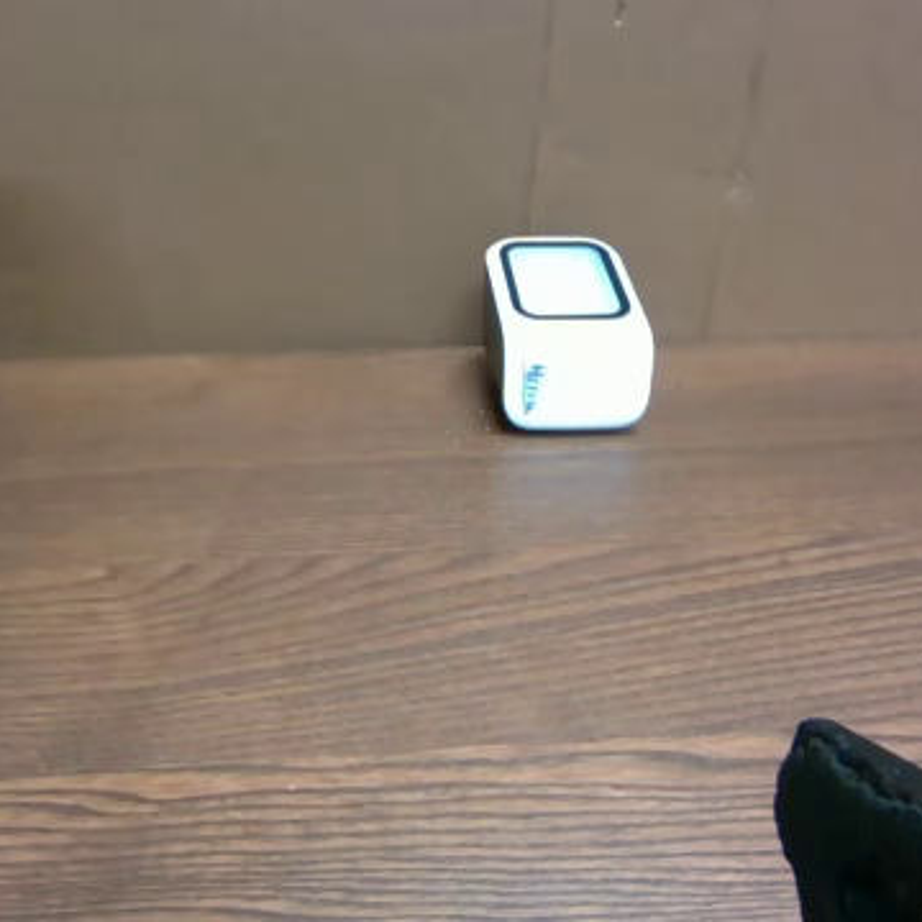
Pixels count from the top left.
Measured at the fingertips, my distance to the white scanner at pixel (569, 339) is 0.422 metres.
